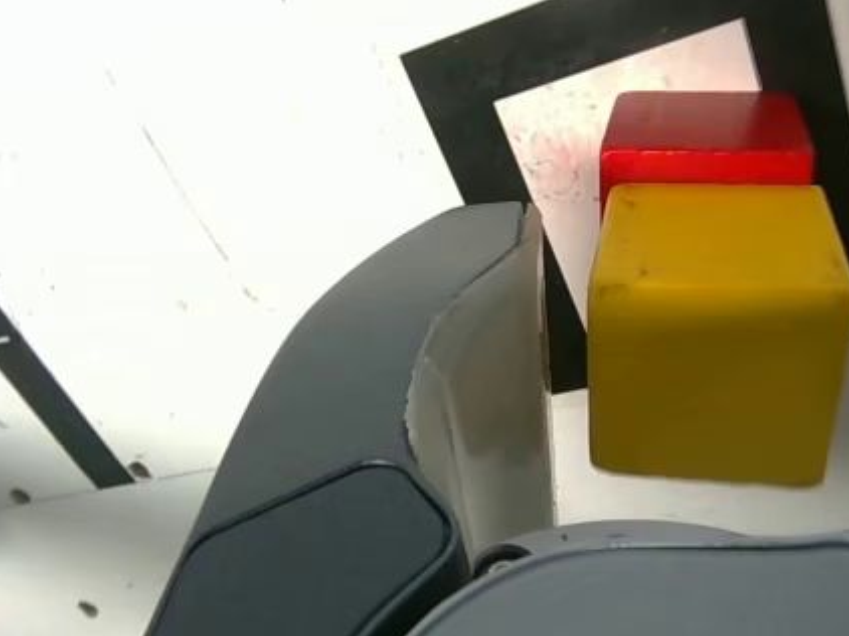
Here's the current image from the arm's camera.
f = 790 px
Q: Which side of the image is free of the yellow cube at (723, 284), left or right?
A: left
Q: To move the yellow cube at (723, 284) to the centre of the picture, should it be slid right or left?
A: left
